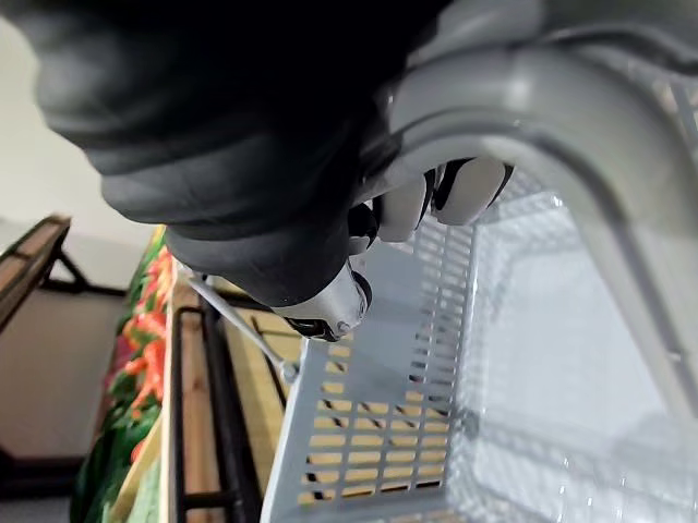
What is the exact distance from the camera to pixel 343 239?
80 millimetres

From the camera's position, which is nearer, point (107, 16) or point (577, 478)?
point (107, 16)

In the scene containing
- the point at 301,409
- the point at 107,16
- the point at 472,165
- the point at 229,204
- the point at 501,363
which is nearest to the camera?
the point at 107,16

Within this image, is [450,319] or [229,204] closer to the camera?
[229,204]

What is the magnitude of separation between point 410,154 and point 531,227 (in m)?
0.28

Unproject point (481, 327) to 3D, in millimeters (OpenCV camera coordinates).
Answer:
(140, 53, 327)

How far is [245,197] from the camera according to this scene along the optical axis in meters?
0.06

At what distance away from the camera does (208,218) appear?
2.50 inches

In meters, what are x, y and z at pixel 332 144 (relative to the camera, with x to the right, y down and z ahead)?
(-0.001, -0.024, 0.061)

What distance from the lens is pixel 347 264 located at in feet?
0.30

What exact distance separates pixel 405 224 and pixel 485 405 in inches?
10.58

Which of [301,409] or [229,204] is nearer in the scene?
[229,204]

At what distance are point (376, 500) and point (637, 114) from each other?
0.950 feet

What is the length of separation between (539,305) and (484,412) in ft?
0.36

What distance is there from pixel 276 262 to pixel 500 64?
0.05 metres

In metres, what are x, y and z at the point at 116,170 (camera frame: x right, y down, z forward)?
(-0.039, -0.018, 0.058)

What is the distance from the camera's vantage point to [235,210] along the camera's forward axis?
2.45 inches

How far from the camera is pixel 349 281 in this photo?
0.317 feet

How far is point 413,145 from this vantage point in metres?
0.07

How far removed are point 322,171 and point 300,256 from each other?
0.02 metres

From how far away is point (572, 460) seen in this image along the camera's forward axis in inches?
9.73

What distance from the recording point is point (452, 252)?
1.081 ft

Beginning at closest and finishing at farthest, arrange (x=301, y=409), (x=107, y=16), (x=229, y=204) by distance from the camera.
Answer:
(x=107, y=16) < (x=229, y=204) < (x=301, y=409)
